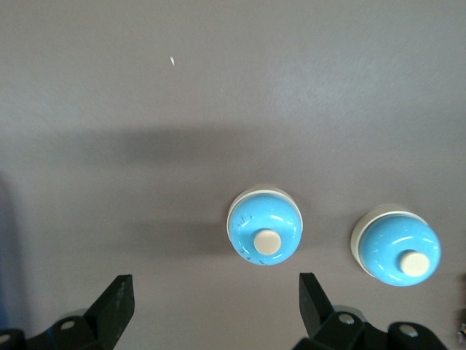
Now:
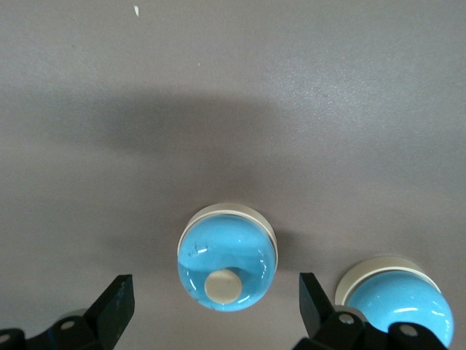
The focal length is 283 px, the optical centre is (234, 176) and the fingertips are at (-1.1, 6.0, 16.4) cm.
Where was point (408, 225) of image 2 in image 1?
[394, 179]
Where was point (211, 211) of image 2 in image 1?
[248, 193]
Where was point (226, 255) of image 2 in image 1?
[266, 220]
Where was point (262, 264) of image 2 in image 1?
[292, 224]
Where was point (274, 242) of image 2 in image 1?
[297, 208]
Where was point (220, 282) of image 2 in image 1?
[265, 239]
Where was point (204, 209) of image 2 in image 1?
[242, 193]
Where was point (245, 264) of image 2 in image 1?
[280, 225]
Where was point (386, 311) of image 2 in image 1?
[389, 243]
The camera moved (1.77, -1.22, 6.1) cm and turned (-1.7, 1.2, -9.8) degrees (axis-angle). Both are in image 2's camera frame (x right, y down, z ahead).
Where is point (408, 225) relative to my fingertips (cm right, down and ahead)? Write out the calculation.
In image 1: (394, 179)
Lens distortion: small
With the camera's turn undone = (394, 179) rotated by (1.7, -1.2, 9.8) degrees = (384, 197)
Shift in y = 197 − 225 = -28 px
Pixels from centre = 197 − 176 = 21 px
Depth = (focal length × move down − pixels from centre × move ahead) ÷ shift = (283 × (-1.22) − 21 × 6.1) ÷ (-28) = (-345.26 − 128.1) ÷ (-28) = -473.36 ÷ (-28) = 16.9 cm
Right of the camera = (x − centre x) × depth ÷ focal length = (408 − 234) × 16.9 ÷ 283 = 10.4 cm
Down from the camera = (y − centre y) × depth ÷ focal length = (225 − 176) × 16.9 ÷ 283 = 2.9 cm
From the fingertips = (right, down, depth) − fingertips = (10.4, 2.9, 16.9) − (-1.1, 6.0, 16.4) = (11.5, -3.1, 0.5) cm
Between the fingers? no
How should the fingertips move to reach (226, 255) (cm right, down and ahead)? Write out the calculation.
In image 1: (266, 220)
Lens distortion: small
With the camera's turn undone = (266, 220) rotated by (1.7, -1.2, 9.8) degrees = (253, 216)
Shift in y = 216 − 255 = -39 px
Pixels from centre = 216 − 176 = 40 px
Depth = (focal length × move down − pixels from centre × move ahead) ÷ shift = (283 × (-1.22) − 40 × 6.1) ÷ (-39) = (-345.26 − 244) ÷ (-39) = -589.26 ÷ (-39) = 15.1 cm
Right of the camera = (x − centre x) × depth ÷ focal length = (226 − 234) × 15.1 ÷ 283 = -0.4 cm
Down from the camera = (y − centre y) × depth ÷ focal length = (255 − 176) × 15.1 ÷ 283 = 4.2 cm
From the fingertips = (right, down, depth) − fingertips = (-0.4, 4.2, 15.1) − (-1.1, 6.0, 16.4) = (0.7, -1.8, -1.3) cm
Between the fingers? no
